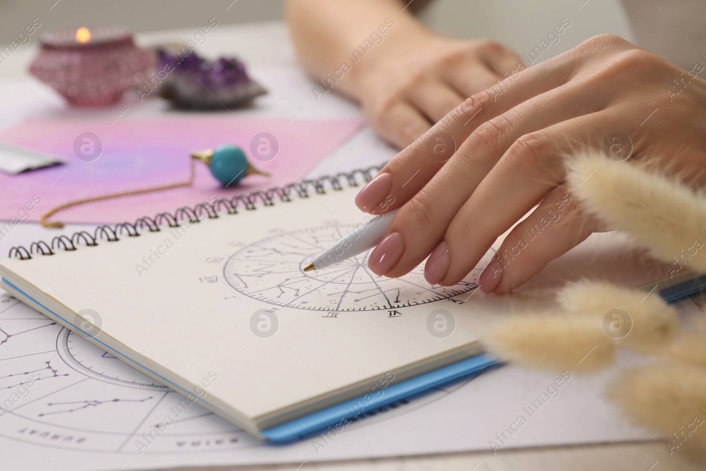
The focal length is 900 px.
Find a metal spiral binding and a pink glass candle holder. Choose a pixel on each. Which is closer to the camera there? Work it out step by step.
Metal spiral binding: pixel (197, 212), depth: about 43.1 cm
Pink glass candle holder: pixel (90, 64), depth: about 63.9 cm
Compare the depths: 43.1 < 63.9
Closer: metal spiral binding
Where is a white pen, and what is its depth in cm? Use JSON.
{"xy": [354, 241], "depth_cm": 34.0}
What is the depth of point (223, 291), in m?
0.34
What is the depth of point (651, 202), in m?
0.25
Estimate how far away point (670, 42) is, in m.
0.49
